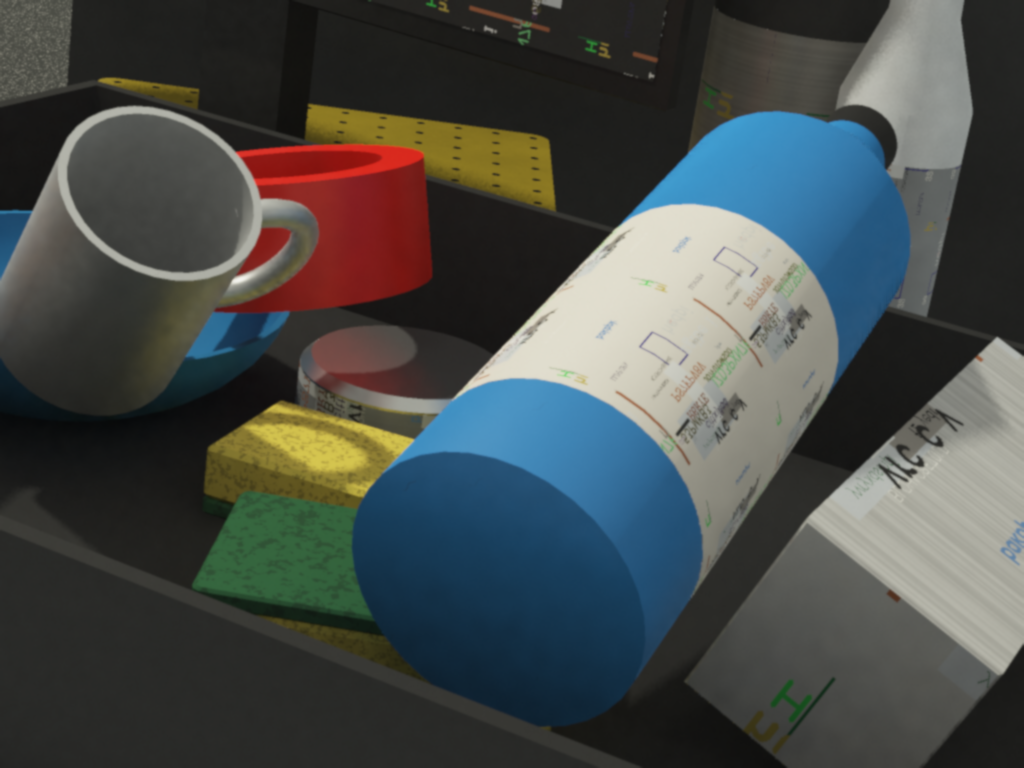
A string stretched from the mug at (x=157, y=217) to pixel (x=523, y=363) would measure 8.6 inches.
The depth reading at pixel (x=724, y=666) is 24.3 inches.
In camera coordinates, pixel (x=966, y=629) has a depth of 23.1 inches.
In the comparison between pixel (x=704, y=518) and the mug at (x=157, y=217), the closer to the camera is pixel (x=704, y=518).
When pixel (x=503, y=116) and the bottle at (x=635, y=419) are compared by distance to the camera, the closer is the bottle at (x=635, y=419).
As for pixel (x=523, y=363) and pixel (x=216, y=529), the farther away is pixel (x=216, y=529).
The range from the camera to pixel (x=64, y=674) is 22.1 inches.
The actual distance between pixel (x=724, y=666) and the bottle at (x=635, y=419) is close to 3.9 inches.
